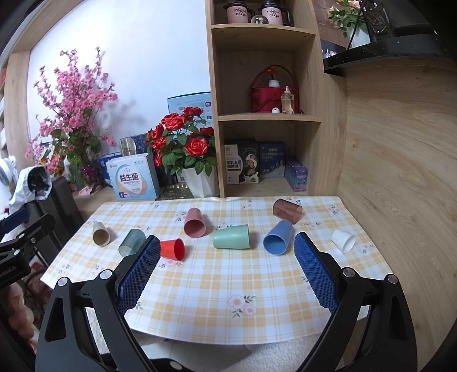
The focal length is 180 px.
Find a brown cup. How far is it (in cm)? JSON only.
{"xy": [284, 209], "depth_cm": 59.0}
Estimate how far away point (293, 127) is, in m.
0.928
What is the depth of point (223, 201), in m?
0.744
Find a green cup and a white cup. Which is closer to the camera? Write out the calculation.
Green cup: pixel (234, 237), depth ≈ 48.1 cm
White cup: pixel (345, 240), depth ≈ 41.3 cm
Comparison: 41.3 < 48.1
Closer: white cup
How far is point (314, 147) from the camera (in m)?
0.693
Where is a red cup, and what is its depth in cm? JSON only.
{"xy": [173, 249], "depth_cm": 44.4}
